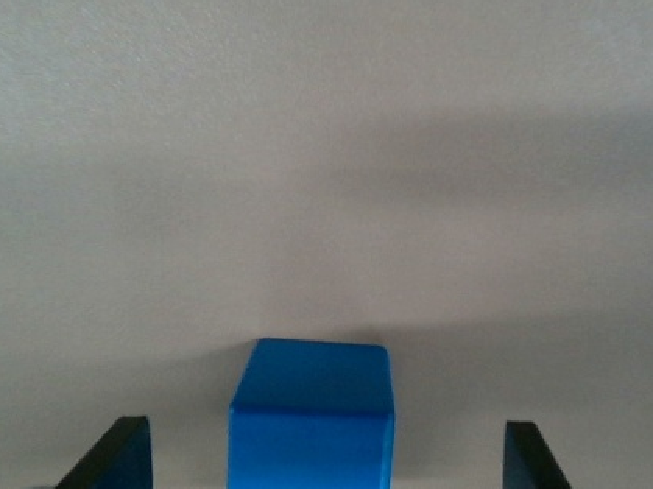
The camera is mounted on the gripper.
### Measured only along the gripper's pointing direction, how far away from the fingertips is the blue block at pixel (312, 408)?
Approx. 12 mm.

